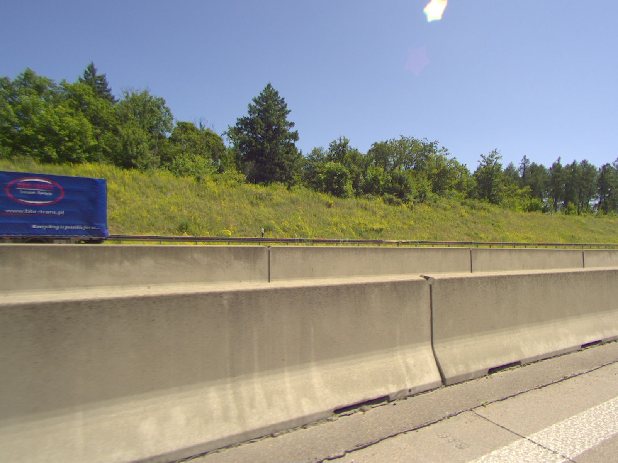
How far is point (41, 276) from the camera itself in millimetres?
5510

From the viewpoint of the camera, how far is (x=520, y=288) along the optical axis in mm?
4629

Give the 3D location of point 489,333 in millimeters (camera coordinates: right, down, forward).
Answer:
(2042, 1115, 4256)

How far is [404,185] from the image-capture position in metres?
46.9

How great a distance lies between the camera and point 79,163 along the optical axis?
93.9 ft

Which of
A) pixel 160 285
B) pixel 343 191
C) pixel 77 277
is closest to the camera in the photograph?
pixel 77 277

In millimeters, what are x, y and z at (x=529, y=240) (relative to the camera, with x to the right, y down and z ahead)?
(26944, 1044, 45898)

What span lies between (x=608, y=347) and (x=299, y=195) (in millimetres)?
33229

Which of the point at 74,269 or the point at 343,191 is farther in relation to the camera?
the point at 343,191

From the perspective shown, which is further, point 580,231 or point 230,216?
point 580,231

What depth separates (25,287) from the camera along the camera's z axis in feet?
17.8

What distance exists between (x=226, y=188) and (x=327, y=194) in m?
11.5

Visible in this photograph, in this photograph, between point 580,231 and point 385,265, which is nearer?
point 385,265

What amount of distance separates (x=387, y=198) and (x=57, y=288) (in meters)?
41.2

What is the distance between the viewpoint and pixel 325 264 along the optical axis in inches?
312

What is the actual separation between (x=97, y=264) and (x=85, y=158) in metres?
29.9

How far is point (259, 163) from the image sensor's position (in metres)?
68.9

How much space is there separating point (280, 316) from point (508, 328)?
309 cm

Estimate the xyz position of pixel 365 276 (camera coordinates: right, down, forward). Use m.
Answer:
(1.27, 0.97, 8.49)

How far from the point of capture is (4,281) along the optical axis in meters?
5.29

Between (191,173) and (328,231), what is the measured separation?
529 inches

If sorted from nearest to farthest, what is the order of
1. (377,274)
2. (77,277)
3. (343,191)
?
(77,277) < (377,274) < (343,191)

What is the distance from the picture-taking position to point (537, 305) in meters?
4.83
